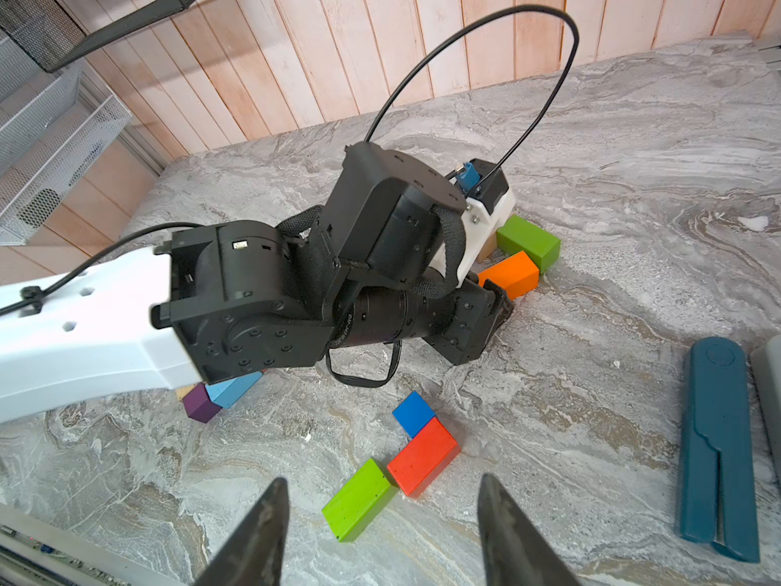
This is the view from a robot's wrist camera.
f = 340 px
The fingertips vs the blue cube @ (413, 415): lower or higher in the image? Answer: lower
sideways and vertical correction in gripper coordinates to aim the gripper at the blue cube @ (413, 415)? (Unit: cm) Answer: 2.4 centimeters right, then 14.0 centimeters down
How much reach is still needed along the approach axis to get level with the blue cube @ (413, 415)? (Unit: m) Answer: about 0.176 meters
